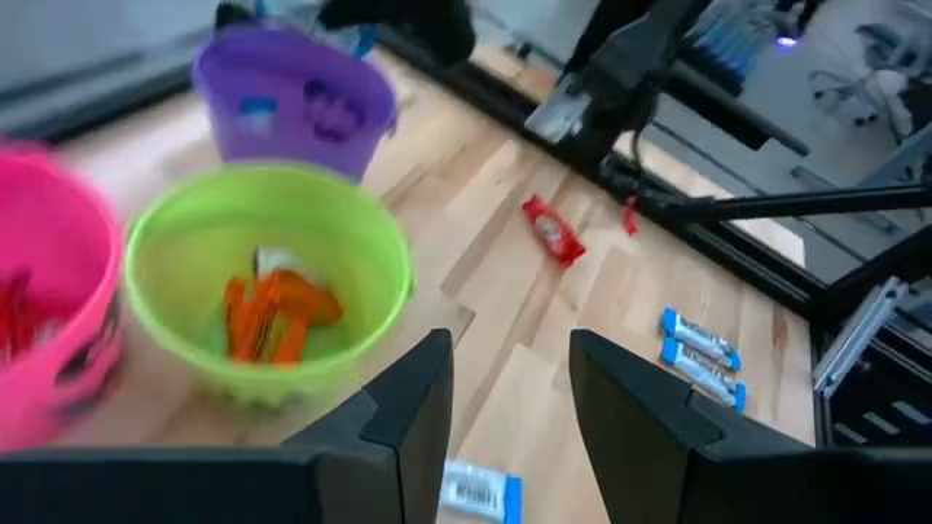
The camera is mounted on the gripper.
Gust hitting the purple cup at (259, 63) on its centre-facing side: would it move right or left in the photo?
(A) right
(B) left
(B) left

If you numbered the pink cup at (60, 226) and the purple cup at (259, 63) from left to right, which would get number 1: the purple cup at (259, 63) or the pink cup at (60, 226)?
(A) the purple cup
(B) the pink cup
(B) the pink cup

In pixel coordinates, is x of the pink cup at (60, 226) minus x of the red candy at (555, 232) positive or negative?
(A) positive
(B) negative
(B) negative

